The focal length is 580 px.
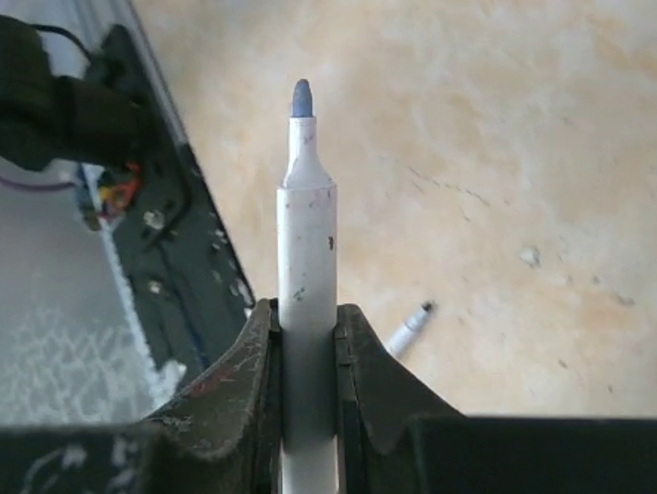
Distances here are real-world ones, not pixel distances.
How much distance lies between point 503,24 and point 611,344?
0.503ft

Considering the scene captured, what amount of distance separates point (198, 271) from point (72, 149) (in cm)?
12.6

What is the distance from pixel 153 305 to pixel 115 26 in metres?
0.25

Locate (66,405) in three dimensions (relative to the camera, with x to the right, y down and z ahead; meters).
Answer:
(-0.234, 0.141, 0.523)

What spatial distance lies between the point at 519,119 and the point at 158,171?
0.28 m

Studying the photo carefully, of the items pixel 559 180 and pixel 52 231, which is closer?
pixel 559 180

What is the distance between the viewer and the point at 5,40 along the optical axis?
364 millimetres

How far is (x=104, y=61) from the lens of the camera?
0.49 meters

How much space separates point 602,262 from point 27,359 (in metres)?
0.55

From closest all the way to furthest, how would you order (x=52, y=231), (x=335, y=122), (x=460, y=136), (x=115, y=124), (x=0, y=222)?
(x=460, y=136)
(x=335, y=122)
(x=115, y=124)
(x=52, y=231)
(x=0, y=222)

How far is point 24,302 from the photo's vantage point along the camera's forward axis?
1.948ft

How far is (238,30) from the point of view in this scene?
401 millimetres

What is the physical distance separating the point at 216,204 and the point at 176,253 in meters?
0.05

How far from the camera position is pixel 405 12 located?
309 mm

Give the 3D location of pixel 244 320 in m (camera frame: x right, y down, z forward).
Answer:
(-0.055, 0.048, 0.383)

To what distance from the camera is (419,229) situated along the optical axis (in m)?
0.30

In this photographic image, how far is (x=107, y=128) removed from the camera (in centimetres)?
42.8

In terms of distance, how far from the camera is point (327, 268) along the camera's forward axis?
120 mm

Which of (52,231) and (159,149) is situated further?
(52,231)

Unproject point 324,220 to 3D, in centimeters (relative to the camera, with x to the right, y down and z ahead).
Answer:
(-0.1, -0.5, 11.8)

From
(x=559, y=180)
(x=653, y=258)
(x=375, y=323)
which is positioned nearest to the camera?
(x=653, y=258)

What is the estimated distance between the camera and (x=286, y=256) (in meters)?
0.12

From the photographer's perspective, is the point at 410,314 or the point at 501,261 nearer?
the point at 501,261
